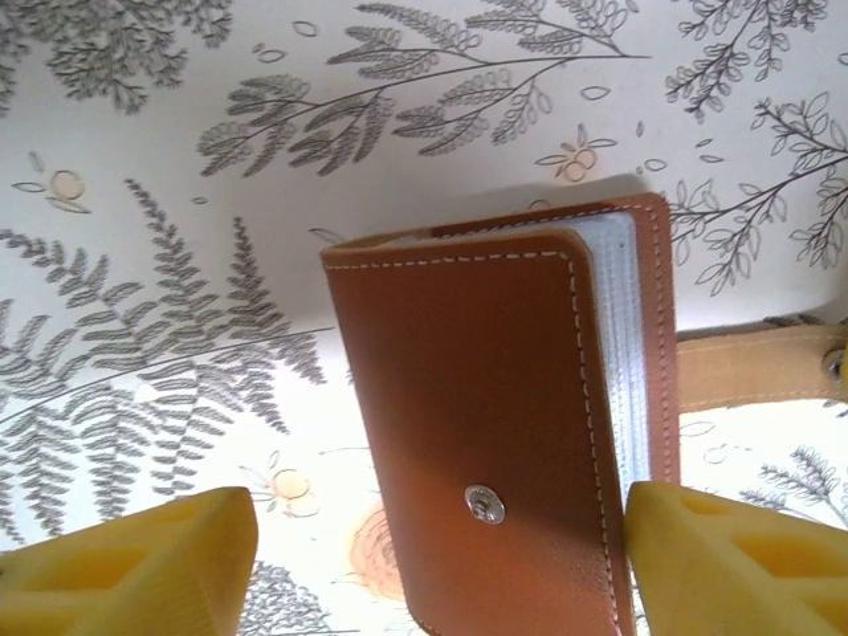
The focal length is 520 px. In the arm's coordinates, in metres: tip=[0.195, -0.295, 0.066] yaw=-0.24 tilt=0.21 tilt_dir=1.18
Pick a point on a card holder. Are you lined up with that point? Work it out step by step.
Card holder: at (477, 399)
Going straight down, the gripper lands at: (434, 454)
Offset right in the picture ≈ 0.009 m
Offset up in the picture ≈ 0.015 m
Picture right, in the arm's axes = (cos(yaw), sin(yaw)) = (cos(-0.24), sin(-0.24)) = (0.971, -0.238)
Picture up, in the arm's axes = (-sin(yaw), cos(yaw)) = (0.238, 0.971)
Move = offset right * picture right + offset up * picture up = 0.009 * (0.971, -0.238) + 0.015 * (0.238, 0.971) = (0.012, 0.012) m
Target = tip + move = (0.195, -0.295) + (0.012, 0.012) = (0.207, -0.283) m
Distance to move = sqrt(0.012^2 + 0.012^2) = 0.017 m
Lined up (within 0.02 m)? 0.017 < 0.02, so yes
